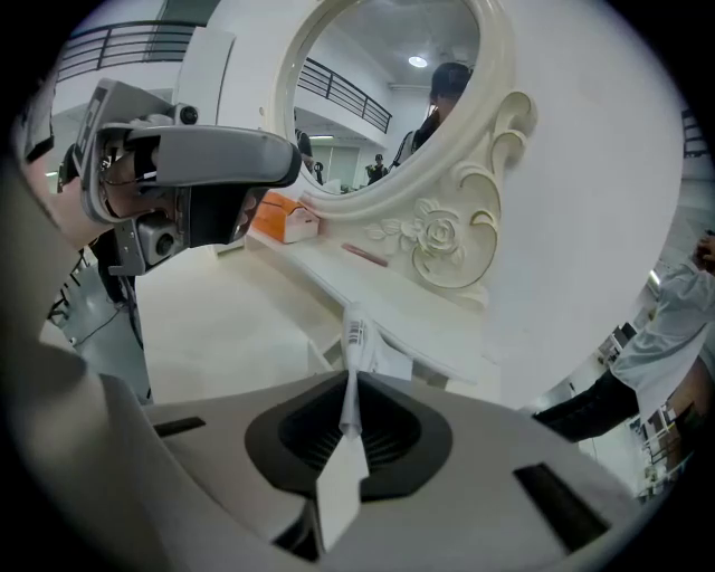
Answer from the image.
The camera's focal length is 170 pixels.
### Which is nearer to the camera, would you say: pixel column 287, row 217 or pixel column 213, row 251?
pixel column 287, row 217

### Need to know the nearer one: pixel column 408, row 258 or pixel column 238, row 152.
pixel column 238, row 152

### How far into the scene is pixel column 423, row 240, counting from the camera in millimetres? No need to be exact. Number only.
229

